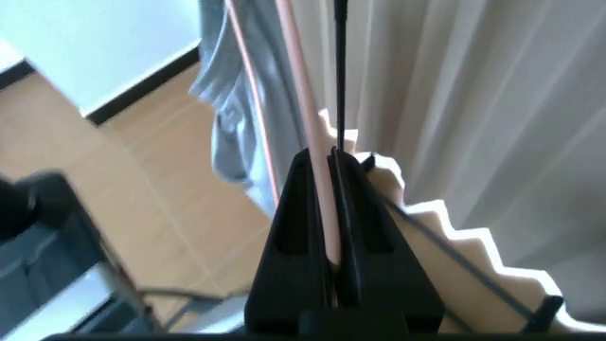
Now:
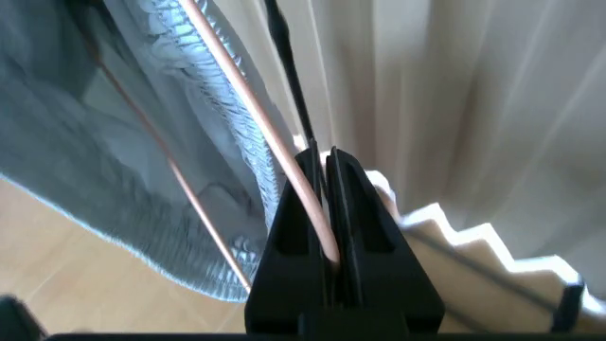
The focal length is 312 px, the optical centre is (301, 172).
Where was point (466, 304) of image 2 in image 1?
[449, 295]
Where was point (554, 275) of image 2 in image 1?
[538, 283]
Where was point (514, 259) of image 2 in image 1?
[504, 264]
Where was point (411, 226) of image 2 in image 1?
[413, 215]
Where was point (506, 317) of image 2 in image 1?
[483, 314]
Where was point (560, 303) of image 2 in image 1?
[537, 311]
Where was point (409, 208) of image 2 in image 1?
[415, 200]
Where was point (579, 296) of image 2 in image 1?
[557, 309]
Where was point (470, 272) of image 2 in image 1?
[459, 268]
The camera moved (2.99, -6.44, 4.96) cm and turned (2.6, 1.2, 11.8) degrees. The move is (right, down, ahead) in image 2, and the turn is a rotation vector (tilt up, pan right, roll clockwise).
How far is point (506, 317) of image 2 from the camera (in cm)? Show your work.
Same point in image 1: (483, 314)
Lens distortion: small
Without the rotation = (483, 314) rotated by (-2.6, -1.2, -11.8) degrees = (504, 289)
Disparity in y = 289 − 317 = -28 px
Pixels from centre = 289 − 172 = 117 px
Depth = (focal length × move down − pixels from centre × move ahead) / disparity = (312 × (-6.44) − 117 × 4.96) / (-28) = (-2009.28 − 580.32) / (-28) = -2589.6 / (-28) = 92.5 cm
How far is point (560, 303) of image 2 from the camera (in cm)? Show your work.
Same point in image 1: (537, 311)
Lens distortion: small
Without the rotation = (537, 311) rotated by (-2.6, -1.2, -11.8) degrees = (556, 275)
Disparity in y = 275 − 303 = -28 px
Pixels from centre = 275 − 172 = 103 px
Depth = (focal length × move down − pixels from centre × move ahead) / disparity = (312 × (-6.44) − 103 × 4.96) / (-28) = (-2009.28 − 510.88) / (-28) = -2520.16 / (-28) = 90.0 cm
